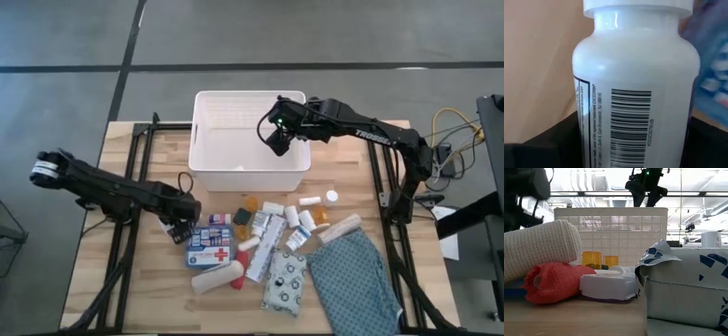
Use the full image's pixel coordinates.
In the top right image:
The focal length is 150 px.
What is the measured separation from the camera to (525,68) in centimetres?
14.2

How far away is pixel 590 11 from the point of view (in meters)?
0.065

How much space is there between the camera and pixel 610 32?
62 mm

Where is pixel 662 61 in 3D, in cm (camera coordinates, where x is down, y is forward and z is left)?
(-0.8, 5.6, -1.7)

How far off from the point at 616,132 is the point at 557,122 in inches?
4.63

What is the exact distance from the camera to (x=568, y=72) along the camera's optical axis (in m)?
0.144

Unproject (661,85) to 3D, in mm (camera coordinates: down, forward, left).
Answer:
(1, 57, -17)

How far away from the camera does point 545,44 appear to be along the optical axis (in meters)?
0.136

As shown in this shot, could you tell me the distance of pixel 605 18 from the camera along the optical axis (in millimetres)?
62

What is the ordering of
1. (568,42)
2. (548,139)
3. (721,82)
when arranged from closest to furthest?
(548,139), (721,82), (568,42)

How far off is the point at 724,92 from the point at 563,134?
0.108 metres

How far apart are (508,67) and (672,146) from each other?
153 mm

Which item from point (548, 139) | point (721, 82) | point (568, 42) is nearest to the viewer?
point (548, 139)

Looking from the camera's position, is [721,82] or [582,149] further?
[721,82]

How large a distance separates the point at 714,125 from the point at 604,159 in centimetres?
9.9

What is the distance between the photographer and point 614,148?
0.065 meters

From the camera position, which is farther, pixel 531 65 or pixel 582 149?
pixel 531 65

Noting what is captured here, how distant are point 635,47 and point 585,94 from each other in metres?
0.027

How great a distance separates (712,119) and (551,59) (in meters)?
0.144

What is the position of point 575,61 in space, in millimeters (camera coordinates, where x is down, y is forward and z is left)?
(-9, 66, 18)

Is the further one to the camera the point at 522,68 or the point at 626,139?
the point at 522,68

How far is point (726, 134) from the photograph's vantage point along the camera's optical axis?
0.066 m

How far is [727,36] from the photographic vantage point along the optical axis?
96 millimetres
